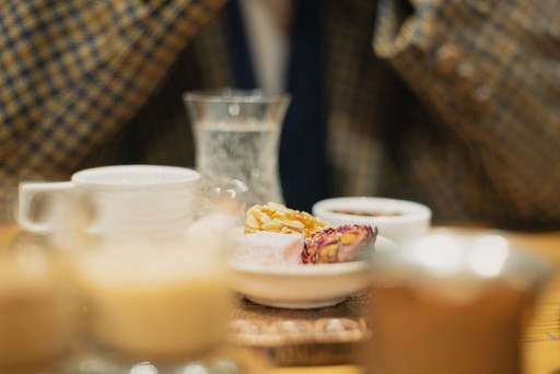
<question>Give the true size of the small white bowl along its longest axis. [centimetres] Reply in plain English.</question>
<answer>I'd guess 7.7 centimetres.</answer>
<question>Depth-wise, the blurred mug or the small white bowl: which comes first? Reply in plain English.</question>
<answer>The blurred mug is nearer the lens.</answer>
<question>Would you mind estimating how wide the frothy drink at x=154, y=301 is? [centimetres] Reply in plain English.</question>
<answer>6.8 centimetres or so.</answer>
